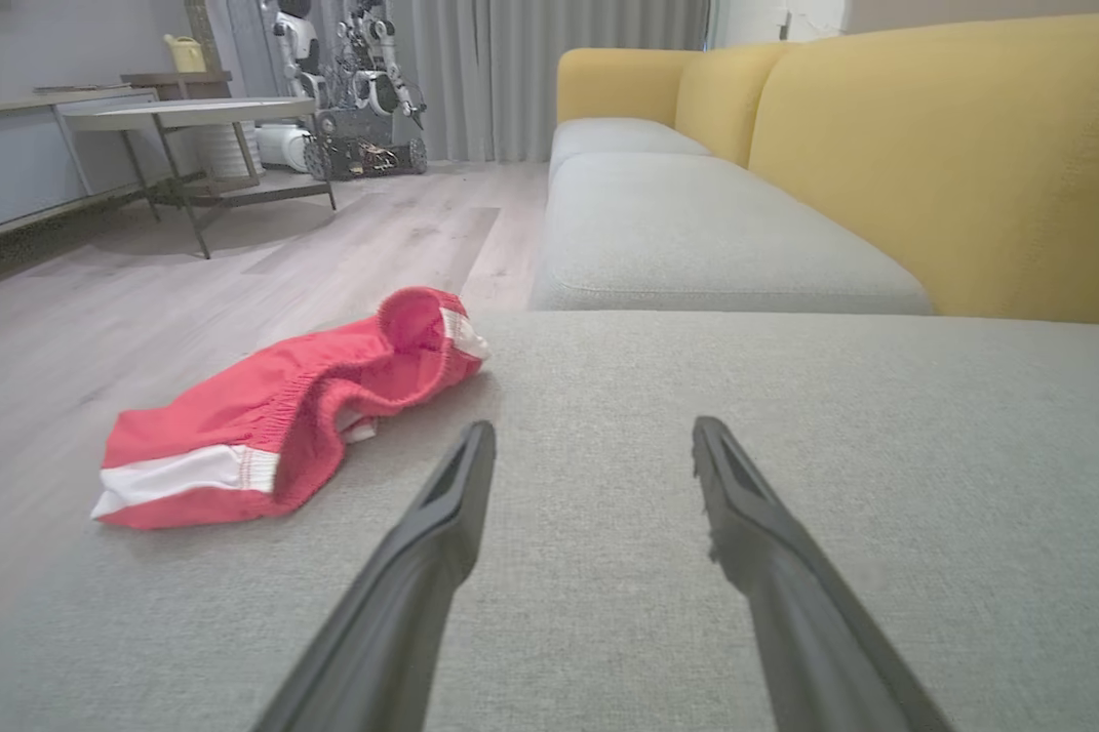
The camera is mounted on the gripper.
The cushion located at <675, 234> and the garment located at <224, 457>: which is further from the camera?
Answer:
The cushion.
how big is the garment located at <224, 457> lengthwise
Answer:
Approximately 0.239 meters.
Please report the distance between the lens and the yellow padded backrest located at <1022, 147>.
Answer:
Approximately 0.592 meters.
